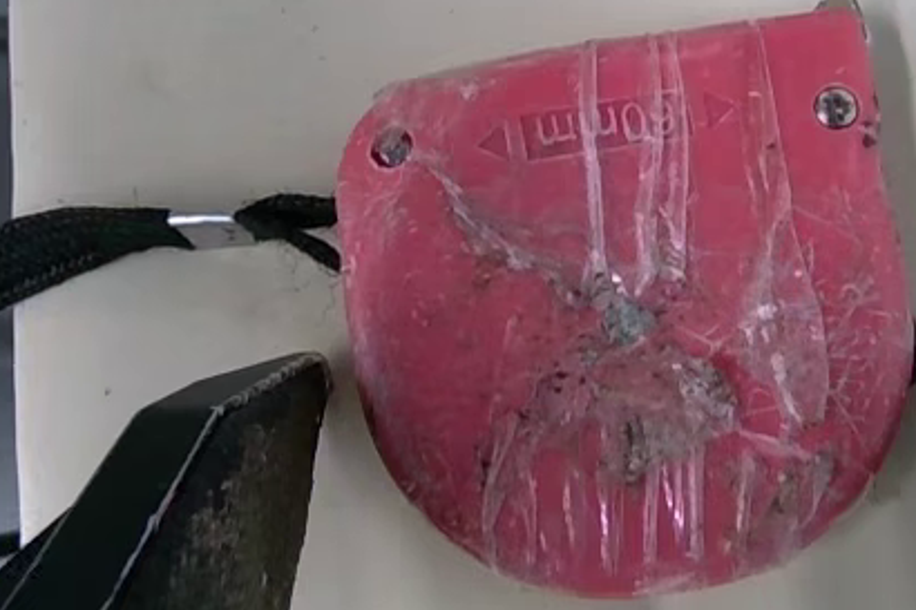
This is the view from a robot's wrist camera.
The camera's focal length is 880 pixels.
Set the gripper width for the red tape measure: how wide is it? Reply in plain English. Around 5.7 cm across.
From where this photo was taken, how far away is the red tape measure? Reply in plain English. Roughly 8.6 cm from the viewpoint.
